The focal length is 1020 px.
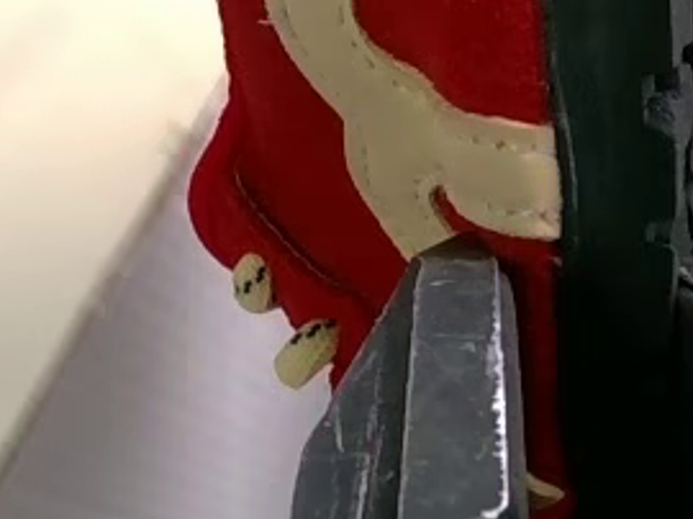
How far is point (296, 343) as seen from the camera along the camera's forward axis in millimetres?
122

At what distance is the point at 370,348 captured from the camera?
0.08 meters

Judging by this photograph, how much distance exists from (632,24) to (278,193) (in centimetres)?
5.0

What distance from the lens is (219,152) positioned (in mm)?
122

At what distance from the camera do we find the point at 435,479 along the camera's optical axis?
0.206 ft

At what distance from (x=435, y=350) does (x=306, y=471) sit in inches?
0.48

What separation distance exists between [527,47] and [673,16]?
12 mm

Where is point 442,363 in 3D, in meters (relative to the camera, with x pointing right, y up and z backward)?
(0.007, -0.007, -0.072)

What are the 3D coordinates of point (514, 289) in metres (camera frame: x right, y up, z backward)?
(0.014, -0.003, -0.085)

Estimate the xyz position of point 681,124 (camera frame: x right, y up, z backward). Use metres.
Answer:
(0.027, 0.011, -0.080)

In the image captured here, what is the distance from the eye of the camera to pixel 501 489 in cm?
6.1

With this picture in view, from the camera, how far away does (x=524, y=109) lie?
81 millimetres

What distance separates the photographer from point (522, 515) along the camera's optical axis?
0.06m

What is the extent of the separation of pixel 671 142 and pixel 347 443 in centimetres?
3.4

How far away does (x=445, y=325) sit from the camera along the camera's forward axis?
0.08 m

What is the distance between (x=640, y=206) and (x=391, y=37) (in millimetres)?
26

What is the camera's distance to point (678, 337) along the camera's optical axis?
0.08 meters
